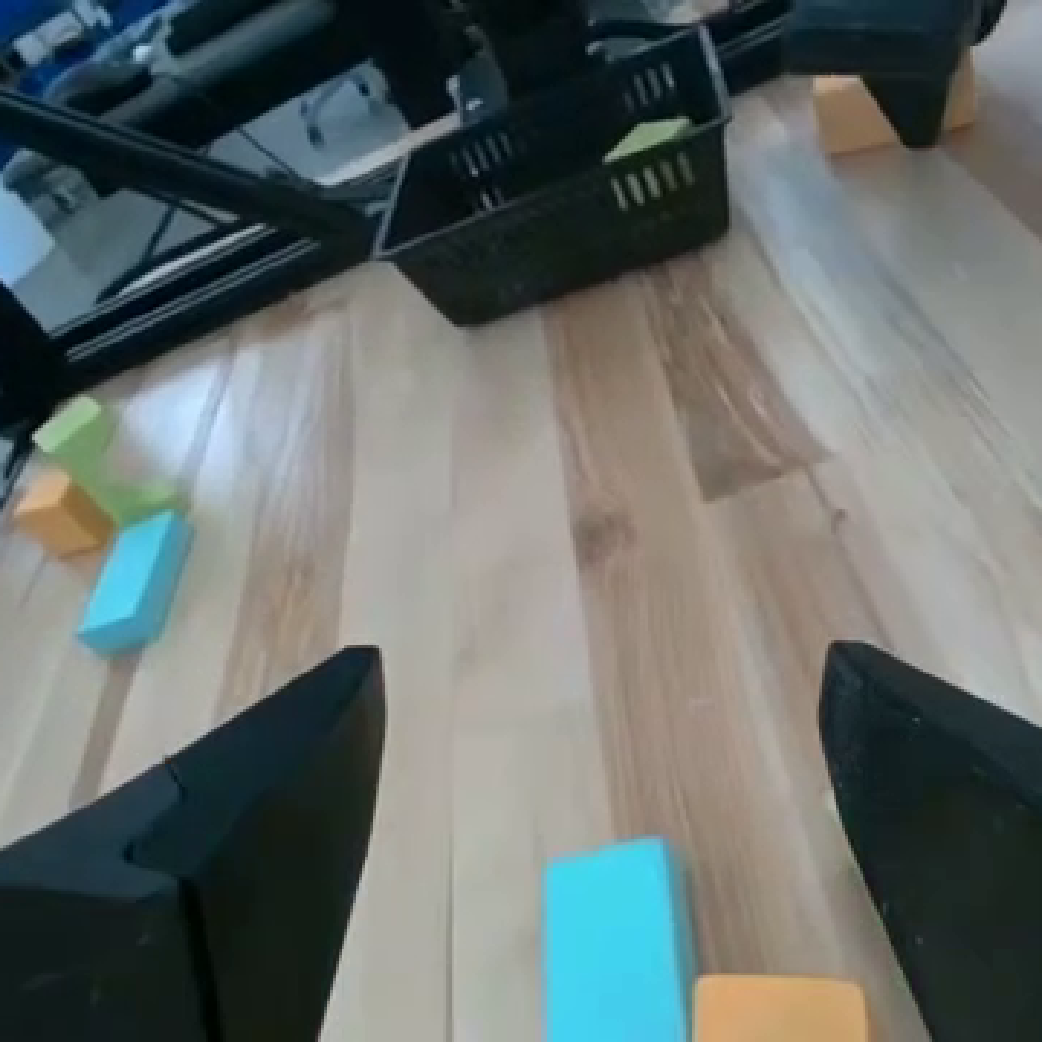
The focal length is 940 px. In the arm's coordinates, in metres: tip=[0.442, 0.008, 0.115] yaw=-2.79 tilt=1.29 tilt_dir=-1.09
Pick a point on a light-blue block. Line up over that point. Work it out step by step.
Light-blue block: pixel (612, 927)
Spot straight below the gripper: (780, 999)
Gap right in the image: about -0.032 m
Gap up in the image: about 0.027 m
Image right, in the arm's axes = (cos(yaw), sin(yaw)) = (cos(-2.79), sin(-2.79)) = (-0.939, -0.344)
Image up, in the arm's axes = (-sin(yaw), cos(yaw)) = (0.344, -0.939)
Move = gap right * image right + gap up * image up = -0.032 * (-0.939, -0.344) + 0.027 * (0.344, -0.939) = (0.039, -0.014) m
New position = tip + move = (0.442, 0.008) + (0.039, -0.014) = (0.481, -0.006) m
Length of the move = sqrt(0.039^2 + (-0.014)^2) = 0.041 m
Lined up to begin with (within 0.02 m)? 0.041 >= 0.02, so no
